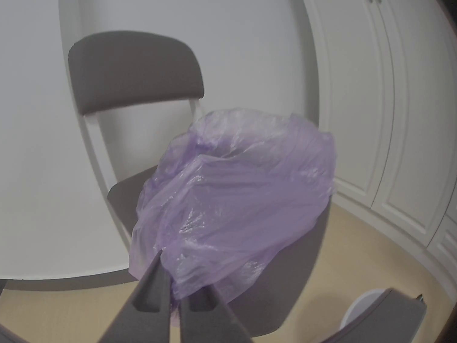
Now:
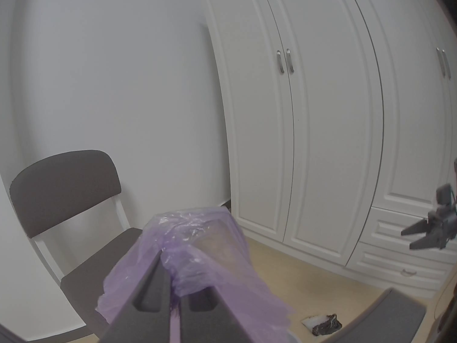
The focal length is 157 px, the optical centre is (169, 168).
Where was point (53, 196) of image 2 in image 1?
[121, 68]
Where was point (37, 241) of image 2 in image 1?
[90, 123]
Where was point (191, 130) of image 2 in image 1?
[274, 60]
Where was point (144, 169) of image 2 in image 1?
[223, 91]
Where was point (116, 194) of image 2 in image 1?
[197, 97]
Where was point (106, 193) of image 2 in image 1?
[185, 87]
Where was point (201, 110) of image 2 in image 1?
[284, 42]
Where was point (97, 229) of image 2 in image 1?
[161, 154]
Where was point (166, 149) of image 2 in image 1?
[247, 73]
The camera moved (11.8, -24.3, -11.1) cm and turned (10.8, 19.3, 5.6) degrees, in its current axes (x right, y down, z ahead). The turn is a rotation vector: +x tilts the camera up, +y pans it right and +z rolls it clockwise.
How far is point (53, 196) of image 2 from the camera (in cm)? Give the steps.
In image 1: (121, 68)
Lens distortion: too large to triangulate
Depth by eye ≈ 41.0 cm
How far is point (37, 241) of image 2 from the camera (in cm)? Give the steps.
In image 1: (90, 123)
Lens distortion: too large to triangulate
Depth by eye ≈ 36.7 cm
